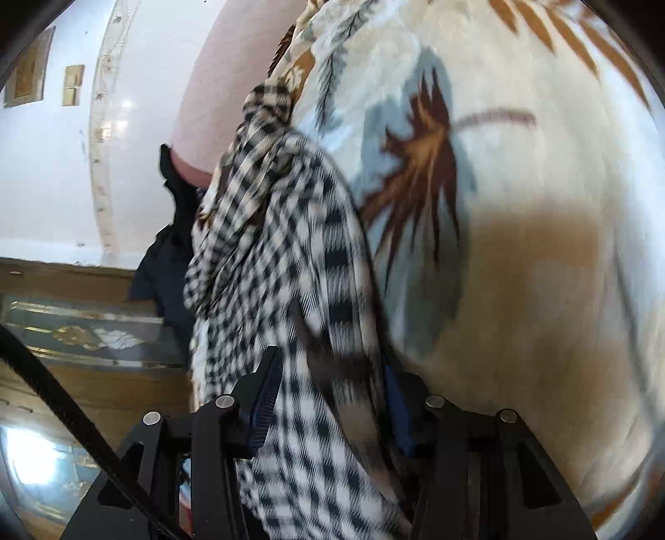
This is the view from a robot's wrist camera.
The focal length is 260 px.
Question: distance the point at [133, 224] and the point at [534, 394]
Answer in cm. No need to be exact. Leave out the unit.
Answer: 148

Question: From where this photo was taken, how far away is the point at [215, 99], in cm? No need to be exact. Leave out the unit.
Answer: 42

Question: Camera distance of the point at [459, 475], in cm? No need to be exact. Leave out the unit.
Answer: 4

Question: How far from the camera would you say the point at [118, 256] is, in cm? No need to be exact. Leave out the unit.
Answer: 113

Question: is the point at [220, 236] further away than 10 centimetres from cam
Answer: yes

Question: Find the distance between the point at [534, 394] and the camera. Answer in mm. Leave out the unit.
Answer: 54

